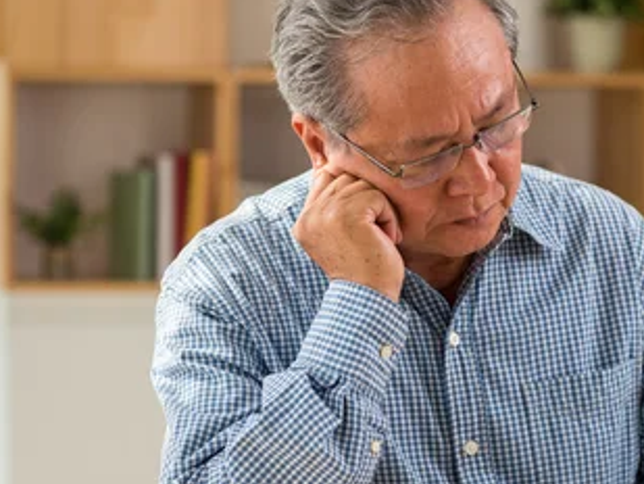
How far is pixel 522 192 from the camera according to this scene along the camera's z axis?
3666 mm

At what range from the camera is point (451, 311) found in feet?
11.4

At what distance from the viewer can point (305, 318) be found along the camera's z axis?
3.41 metres

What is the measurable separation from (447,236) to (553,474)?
1.01ft

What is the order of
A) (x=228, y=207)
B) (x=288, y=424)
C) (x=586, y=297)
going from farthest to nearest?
(x=228, y=207) → (x=586, y=297) → (x=288, y=424)

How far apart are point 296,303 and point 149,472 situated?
305cm

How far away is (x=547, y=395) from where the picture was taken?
346cm

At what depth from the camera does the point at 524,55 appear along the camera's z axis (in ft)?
22.6

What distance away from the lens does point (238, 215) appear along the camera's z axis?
3.60 metres

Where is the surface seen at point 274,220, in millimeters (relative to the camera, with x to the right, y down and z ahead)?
(-54, -25, 3532)

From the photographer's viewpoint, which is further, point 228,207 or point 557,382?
point 228,207

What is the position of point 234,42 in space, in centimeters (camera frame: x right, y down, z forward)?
(-19, -44, 694)

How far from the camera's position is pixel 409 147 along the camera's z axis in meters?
3.25

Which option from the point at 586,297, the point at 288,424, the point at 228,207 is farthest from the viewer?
the point at 228,207

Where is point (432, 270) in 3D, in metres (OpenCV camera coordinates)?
(0.12, 0.03, 3.54)

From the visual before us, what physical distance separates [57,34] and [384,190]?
3.16m

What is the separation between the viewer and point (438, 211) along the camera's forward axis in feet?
10.8

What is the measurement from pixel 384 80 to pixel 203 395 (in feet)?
1.29

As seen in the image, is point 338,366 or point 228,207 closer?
point 338,366

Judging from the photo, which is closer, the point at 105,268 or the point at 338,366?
the point at 338,366

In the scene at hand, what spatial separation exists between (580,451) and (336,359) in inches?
18.2

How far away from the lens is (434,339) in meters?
3.44

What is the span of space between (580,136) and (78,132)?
3.80 feet
